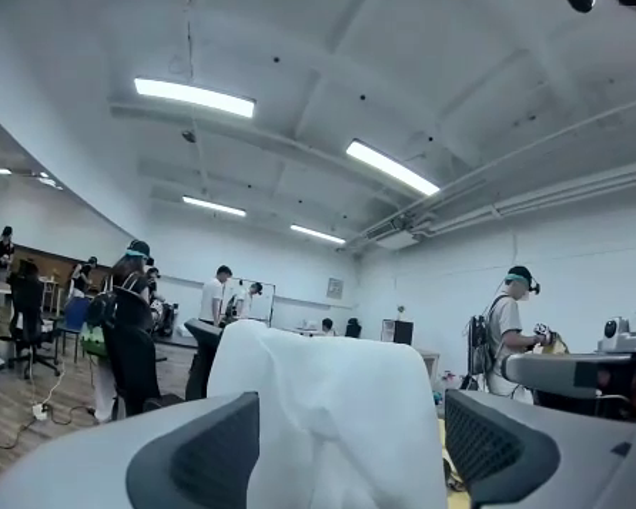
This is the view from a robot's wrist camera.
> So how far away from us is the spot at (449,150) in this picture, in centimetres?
approximately 272.5 centimetres
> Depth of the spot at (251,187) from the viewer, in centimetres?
approximately 483.2 centimetres
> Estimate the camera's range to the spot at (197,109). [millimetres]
approximately 2888 millimetres
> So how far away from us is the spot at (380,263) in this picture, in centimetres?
approximately 573.7 centimetres
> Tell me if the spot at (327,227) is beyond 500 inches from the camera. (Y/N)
N
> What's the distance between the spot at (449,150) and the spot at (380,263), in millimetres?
approximately 3530 millimetres
